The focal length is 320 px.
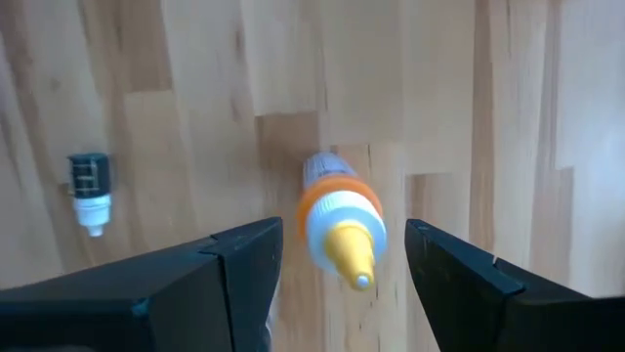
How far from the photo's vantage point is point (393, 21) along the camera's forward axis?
183mm

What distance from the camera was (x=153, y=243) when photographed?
0.658 ft

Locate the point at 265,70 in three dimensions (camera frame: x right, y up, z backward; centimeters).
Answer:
(-3.1, 6.1, -18.4)

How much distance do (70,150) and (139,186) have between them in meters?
0.04

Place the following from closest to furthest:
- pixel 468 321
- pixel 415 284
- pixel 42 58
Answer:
pixel 468 321 → pixel 415 284 → pixel 42 58

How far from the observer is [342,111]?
0.19 meters

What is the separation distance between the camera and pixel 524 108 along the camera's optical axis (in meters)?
0.20

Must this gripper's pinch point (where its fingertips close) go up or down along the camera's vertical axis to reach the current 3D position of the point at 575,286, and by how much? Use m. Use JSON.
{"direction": "down", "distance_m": 0.061}

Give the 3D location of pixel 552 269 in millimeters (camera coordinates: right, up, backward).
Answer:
(167, -66, -224)

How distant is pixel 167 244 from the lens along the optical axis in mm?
201

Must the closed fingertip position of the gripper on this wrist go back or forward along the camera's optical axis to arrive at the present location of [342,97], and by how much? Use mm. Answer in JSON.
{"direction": "forward", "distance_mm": 81}

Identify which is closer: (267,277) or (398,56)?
(267,277)

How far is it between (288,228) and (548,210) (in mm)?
176

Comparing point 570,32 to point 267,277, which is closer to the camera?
point 267,277

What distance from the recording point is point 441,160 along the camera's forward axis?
20.2 cm

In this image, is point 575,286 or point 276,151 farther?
point 575,286

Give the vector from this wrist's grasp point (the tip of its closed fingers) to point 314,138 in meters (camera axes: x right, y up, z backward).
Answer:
(-0.013, 0.042, -0.085)

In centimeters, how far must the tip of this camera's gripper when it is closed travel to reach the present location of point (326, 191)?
1.9

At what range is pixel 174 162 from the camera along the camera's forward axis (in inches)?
7.53

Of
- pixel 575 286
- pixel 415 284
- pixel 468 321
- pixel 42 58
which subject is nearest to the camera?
pixel 468 321

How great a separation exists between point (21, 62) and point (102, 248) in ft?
0.38

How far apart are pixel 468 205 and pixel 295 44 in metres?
0.15

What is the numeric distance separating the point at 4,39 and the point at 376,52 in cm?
20.5

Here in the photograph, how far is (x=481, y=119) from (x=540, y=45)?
0.06 m

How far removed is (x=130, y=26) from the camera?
17.4 centimetres

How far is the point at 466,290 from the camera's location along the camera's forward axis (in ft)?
0.23

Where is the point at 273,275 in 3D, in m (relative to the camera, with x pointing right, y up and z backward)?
(-0.013, -0.029, -0.094)
